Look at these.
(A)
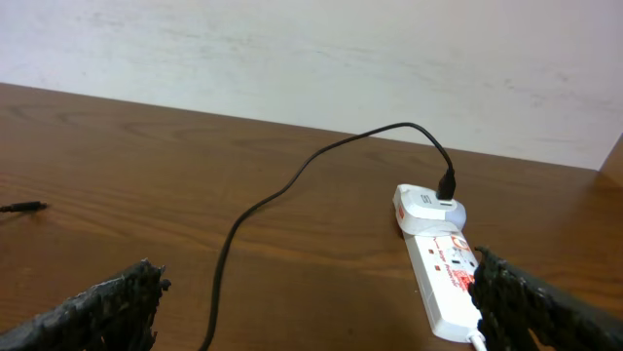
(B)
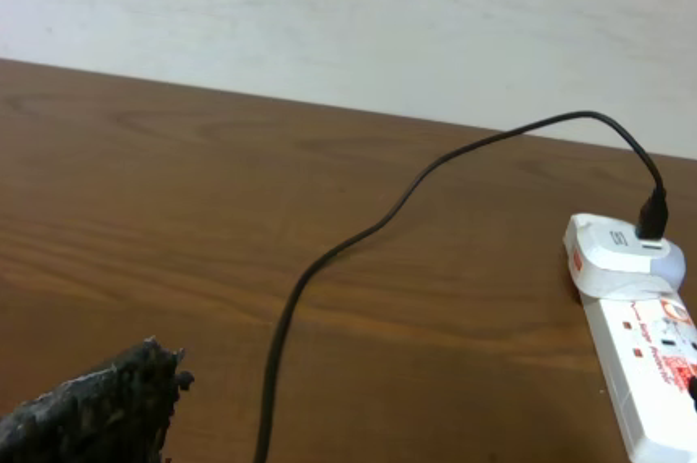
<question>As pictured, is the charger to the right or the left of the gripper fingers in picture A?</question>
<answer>right</answer>
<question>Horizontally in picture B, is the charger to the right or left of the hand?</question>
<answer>right</answer>
